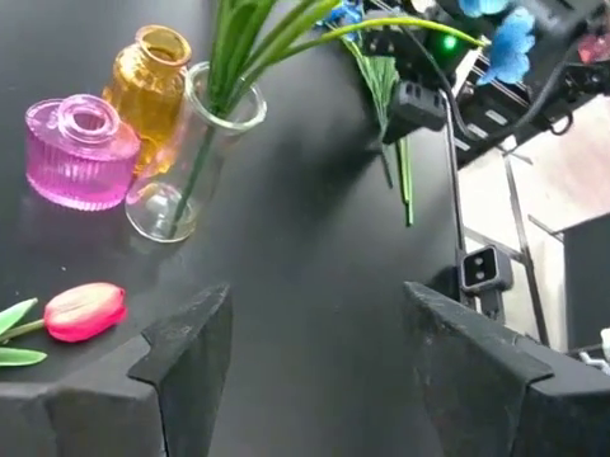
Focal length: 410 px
Q1. Which way in the frame, right or left, does the green stem at (19, 330) need to be nudged to align with the gripper? Answer in JSON.
A1. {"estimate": "right"}

Q2. Would the fingertips end up beyond the green stem at (19, 330) if the gripper moved forward exactly 6.9cm? Answer in JSON.
A2. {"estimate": false}

